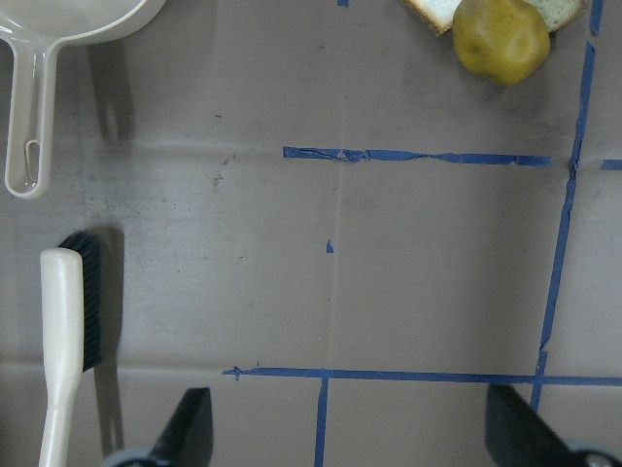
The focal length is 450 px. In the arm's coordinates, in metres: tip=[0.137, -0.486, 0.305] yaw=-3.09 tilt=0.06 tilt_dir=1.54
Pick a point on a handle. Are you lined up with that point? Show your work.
Handle: at (31, 121)
Spot straight below the gripper: (326, 243)
Gap right in the picture ≈ -0.241 m
Gap up in the picture ≈ 0.120 m
Picture right, in the arm's axes = (cos(yaw), sin(yaw)) = (cos(-3.09), sin(-3.09)) = (-0.999, -0.052)
Picture up, in the arm's axes = (-sin(yaw), cos(yaw)) = (0.052, -0.999)
Move = gap right · picture right + gap up · picture up = -0.241 · (-0.999, -0.052) + 0.120 · (0.052, -0.999) = (0.247, -0.107) m
New position = tip + move = (0.137, -0.486) + (0.247, -0.107) = (0.384, -0.593) m
Length of the move = √(0.247² + (-0.107)²) = 0.269 m
Lined up (within 0.02 m)? 0.269 ≥ 0.02, so no
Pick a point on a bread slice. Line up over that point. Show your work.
Bread slice: at (439, 17)
Spot straight below the gripper: (326, 243)
Gap right in the picture ≈ 0.105 m
Gap up in the picture ≈ 0.211 m
Picture right, in the arm's axes = (cos(yaw), sin(yaw)) = (cos(-3.09), sin(-3.09)) = (-0.999, -0.052)
Picture up, in the arm's axes = (-sin(yaw), cos(yaw)) = (0.052, -0.999)
Move = gap right · picture right + gap up · picture up = 0.105 · (-0.999, -0.052) + 0.211 · (0.052, -0.999) = (-0.094, -0.216) m
New position = tip + move = (0.137, -0.486) + (-0.094, -0.216) = (0.043, -0.702) m
Length of the move = √((-0.094)² + (-0.216)²) = 0.236 m
Lined up to begin with (within 0.02 m)? 0.236 ≥ 0.02, so no
